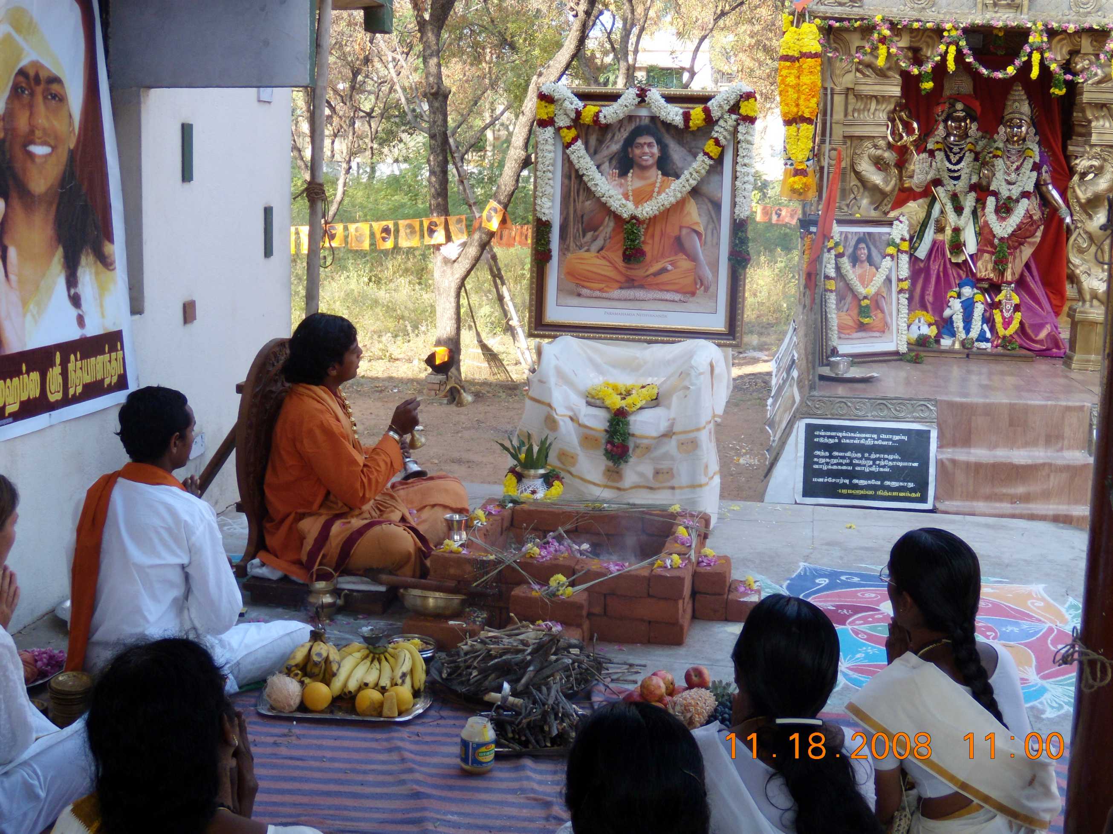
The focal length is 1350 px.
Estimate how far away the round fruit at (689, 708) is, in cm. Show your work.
Edge pixels: (708, 690), (680, 720)
True size ≈ 10.0 cm
Apparent size = √((708 - 680)² + (720 - 690)²) = 41 px
Distance = focal length × true size / apparent size = 1350 × 10.0 / 41 = 329.3 cm
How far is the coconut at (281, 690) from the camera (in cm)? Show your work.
Edge pixels: (283, 673), (283, 712)
True size ≈ 9.6 cm
Apparent size = 712 - 673 = 39 px
Distance = focal length × true size / apparent size = 1350 × 9.6 / 39 = 332.3 cm
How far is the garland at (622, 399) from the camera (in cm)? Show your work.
Edge pixels: (586, 393), (657, 397)
True size ≈ 27.8 cm
Apparent size = √((657 - 586)² + (397 - 393)²) = 71 px
Distance = focal length × true size / apparent size = 1350 × 27.8 / 71 = 528.6 cm
